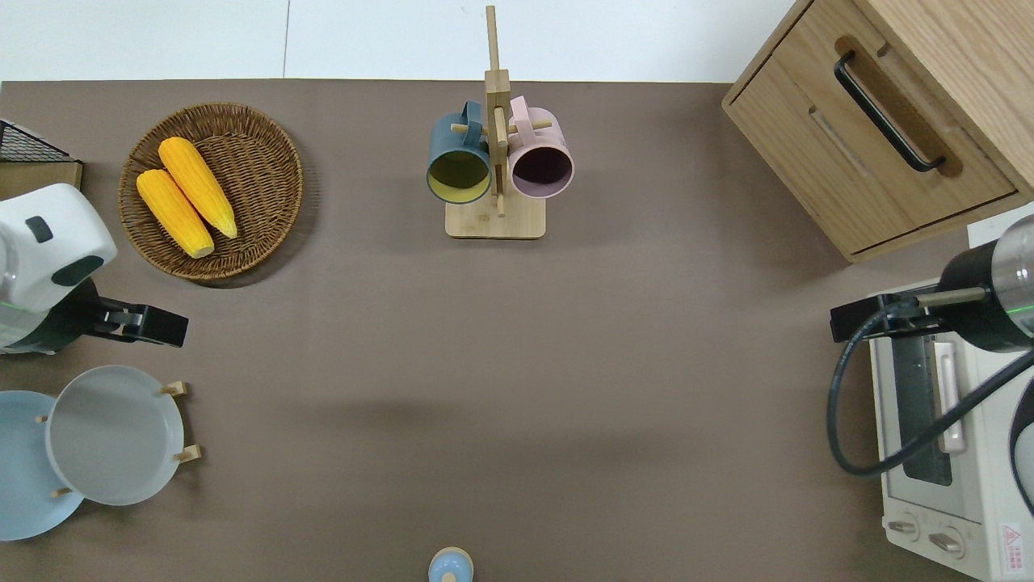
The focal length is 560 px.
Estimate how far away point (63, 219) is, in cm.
39.5
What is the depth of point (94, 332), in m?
0.482
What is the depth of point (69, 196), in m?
0.403
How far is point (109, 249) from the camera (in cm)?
40.4
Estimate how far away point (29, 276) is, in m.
0.374
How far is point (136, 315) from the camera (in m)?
0.473
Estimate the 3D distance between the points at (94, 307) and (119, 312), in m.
0.021
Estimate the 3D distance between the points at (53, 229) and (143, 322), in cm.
11.0
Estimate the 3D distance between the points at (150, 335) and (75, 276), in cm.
9.6
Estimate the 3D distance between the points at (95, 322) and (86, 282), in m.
0.034
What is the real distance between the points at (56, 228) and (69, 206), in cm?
1.9
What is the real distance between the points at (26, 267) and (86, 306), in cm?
7.7
